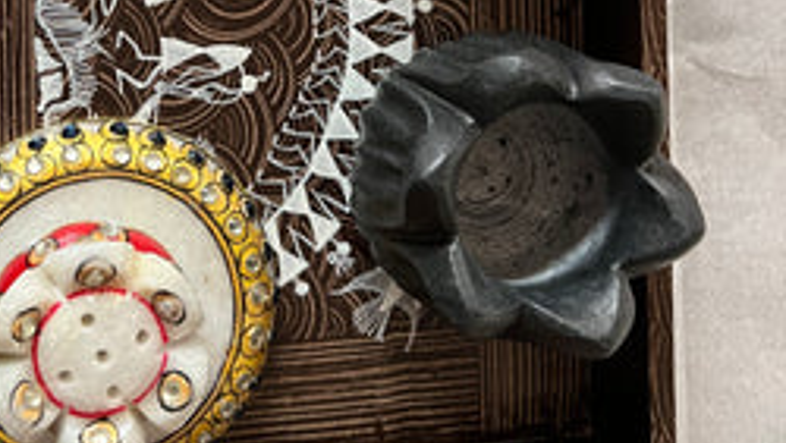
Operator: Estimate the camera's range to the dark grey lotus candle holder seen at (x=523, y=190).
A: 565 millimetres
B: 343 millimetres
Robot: A
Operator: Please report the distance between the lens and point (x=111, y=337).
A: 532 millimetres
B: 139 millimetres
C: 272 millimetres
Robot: A
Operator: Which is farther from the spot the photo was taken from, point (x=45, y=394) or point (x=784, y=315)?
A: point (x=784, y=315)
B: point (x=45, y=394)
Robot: A
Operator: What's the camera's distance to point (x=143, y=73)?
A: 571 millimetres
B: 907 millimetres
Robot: A
